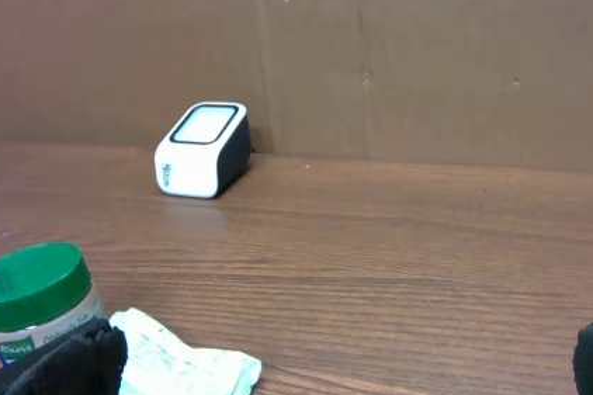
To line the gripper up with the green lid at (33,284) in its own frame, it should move 207 mm to the left and 109 mm down.
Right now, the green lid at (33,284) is 283 mm from the gripper tips.
